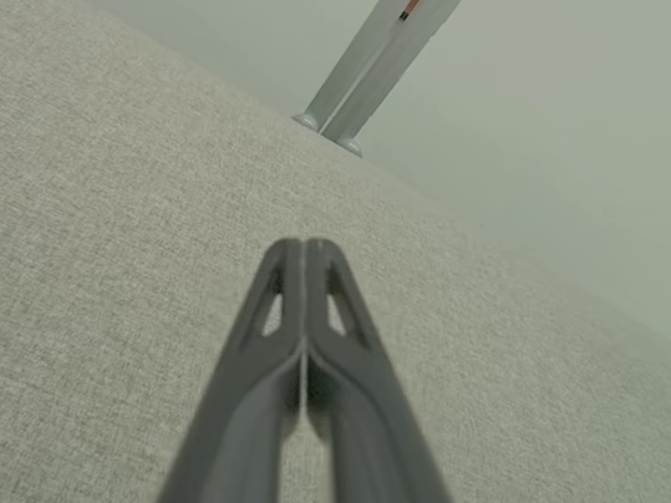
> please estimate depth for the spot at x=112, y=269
About 235 millimetres.
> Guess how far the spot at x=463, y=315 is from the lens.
The depth is 365 millimetres.
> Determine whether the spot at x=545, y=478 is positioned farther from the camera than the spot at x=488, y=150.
No.
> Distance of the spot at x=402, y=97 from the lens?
I'd estimate 774 millimetres.
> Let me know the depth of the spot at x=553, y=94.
Close to 776 millimetres.
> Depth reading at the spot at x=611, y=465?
Around 345 millimetres.
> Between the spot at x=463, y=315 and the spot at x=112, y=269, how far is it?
They're about 210 millimetres apart.
